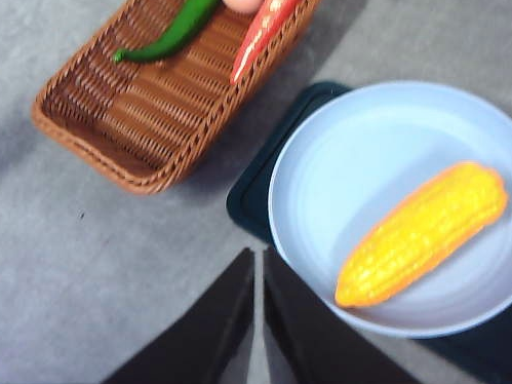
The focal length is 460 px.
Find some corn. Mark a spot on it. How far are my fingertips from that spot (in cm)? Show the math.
Where the fingertips would meet: pixel (260, 260), depth ≈ 12.3 cm
Corn: pixel (464, 199), depth ≈ 30.7 cm
Forward = object depth − fingertip depth = 30.7 − 12.3 = 18.4 cm
Right of the fingertips ≈ 13.6 cm
Down from the fingertips ≈ 0.4 cm
Distance = √(forward² + right² + down²) = √(18.4² + 13.6² + 0.4²) = 22.9 cm
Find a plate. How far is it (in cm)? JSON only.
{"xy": [372, 145], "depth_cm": 39.8}
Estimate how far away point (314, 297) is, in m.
0.091
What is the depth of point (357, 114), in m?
0.405
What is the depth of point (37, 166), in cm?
49.8
